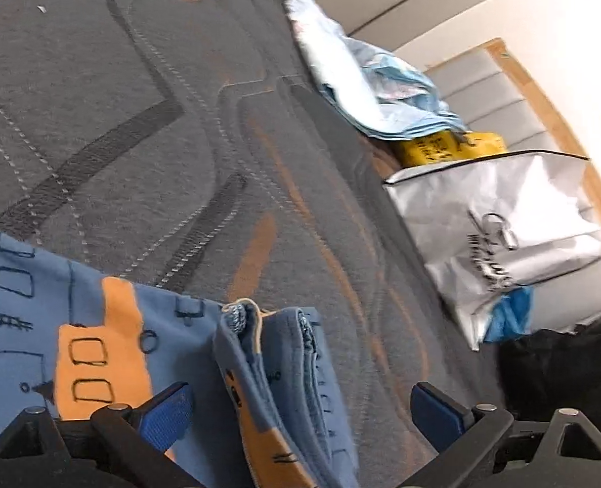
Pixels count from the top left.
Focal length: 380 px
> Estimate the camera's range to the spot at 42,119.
16.6 centimetres
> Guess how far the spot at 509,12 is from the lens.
145.2 centimetres
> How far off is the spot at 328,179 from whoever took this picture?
44.2 centimetres
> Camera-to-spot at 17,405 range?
9.5 centimetres
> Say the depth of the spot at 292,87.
52.1 centimetres
